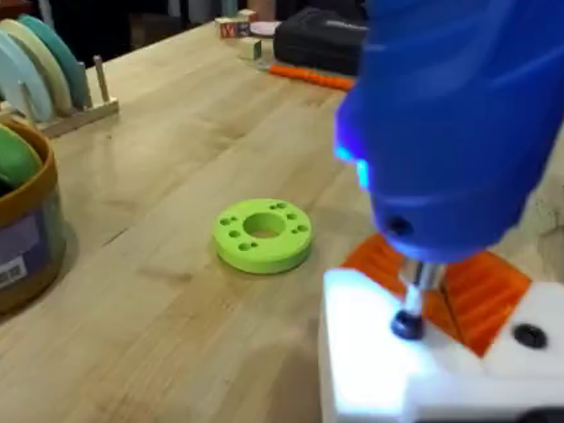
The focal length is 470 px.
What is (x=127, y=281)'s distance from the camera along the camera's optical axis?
1.271 feet

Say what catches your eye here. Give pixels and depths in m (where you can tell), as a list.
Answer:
- screwdriver (462, 101): 0.085 m
- bucket (10, 251): 0.325 m
- plate rack (79, 119): 0.591 m
- lime-green disc (265, 234): 0.436 m
- dark screw (408, 324)

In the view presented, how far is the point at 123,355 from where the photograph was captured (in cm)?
33.2

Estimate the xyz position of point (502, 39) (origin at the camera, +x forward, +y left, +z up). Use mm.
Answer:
(82, -39, 31)

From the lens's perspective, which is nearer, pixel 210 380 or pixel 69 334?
pixel 210 380

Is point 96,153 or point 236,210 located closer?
point 236,210

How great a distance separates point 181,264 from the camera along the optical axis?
1.330 feet

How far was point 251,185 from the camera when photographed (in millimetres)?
508

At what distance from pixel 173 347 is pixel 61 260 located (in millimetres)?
123

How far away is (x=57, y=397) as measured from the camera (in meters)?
0.30

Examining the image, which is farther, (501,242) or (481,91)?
(501,242)

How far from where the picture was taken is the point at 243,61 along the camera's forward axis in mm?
822

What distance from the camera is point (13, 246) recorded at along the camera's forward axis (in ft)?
1.06

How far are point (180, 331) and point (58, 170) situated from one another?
0.880ft

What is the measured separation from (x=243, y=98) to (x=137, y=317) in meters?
0.41

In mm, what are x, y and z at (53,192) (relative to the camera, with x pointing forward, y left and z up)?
(349, 165, 14)

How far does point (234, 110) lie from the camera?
0.66 meters

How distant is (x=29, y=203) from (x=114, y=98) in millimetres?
338
